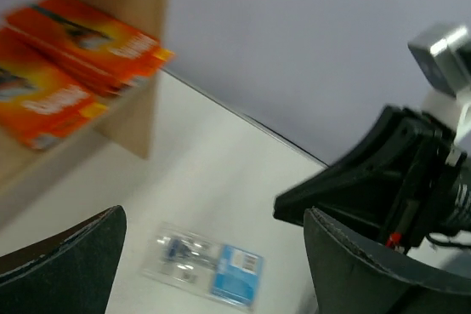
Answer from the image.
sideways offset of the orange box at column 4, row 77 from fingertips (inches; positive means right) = -10.2
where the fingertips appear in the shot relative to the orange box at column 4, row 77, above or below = below
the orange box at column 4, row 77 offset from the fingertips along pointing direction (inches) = 9.7
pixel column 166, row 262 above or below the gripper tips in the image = below
